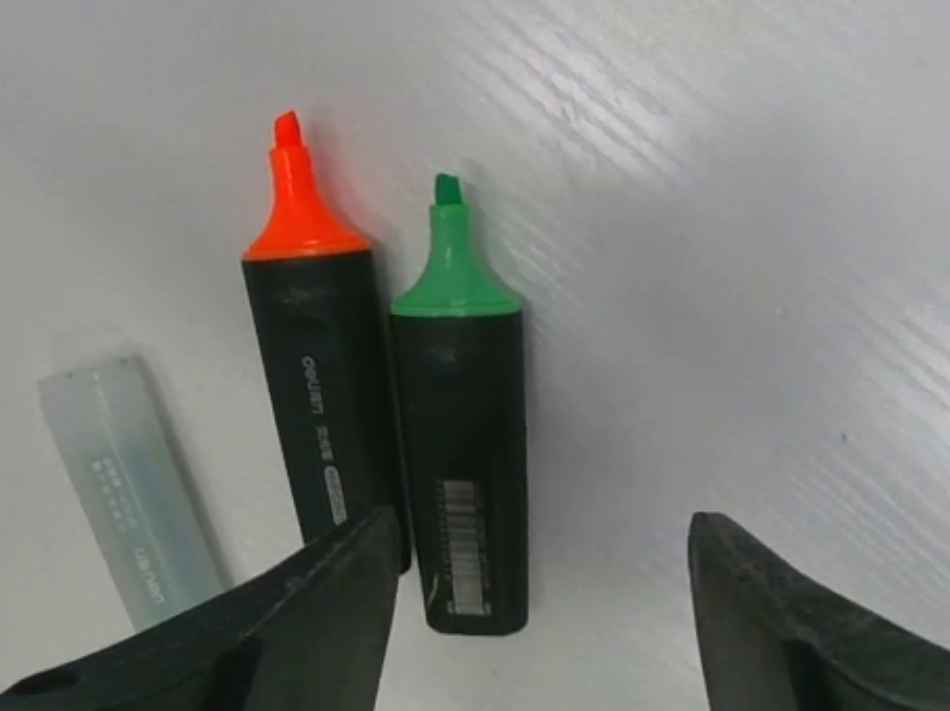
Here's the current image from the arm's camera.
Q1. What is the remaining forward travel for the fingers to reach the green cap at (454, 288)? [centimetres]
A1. approximately 4.4 centimetres

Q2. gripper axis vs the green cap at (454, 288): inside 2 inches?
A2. yes

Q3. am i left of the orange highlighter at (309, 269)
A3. no

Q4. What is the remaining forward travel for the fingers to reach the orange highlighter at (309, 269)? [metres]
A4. approximately 0.046 metres

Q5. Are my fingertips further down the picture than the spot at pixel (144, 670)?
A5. no

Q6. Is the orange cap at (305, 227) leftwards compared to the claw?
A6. yes

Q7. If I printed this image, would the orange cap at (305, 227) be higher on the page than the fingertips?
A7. yes

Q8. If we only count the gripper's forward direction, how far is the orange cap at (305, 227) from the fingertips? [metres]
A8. approximately 0.053 metres

